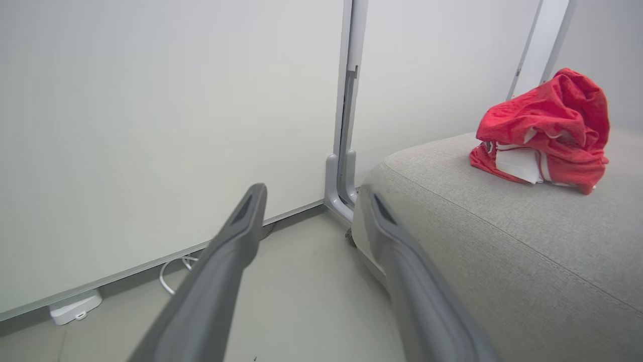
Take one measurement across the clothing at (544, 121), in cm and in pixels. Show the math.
Actual span ~ 16.6 cm
Edges: (534, 183), (553, 76)
Span in pixels = sqrt((553 - 534)**2 + (183 - 76)**2) = 109 px
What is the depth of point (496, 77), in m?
1.14
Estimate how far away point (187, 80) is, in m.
0.48
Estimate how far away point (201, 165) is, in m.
0.56
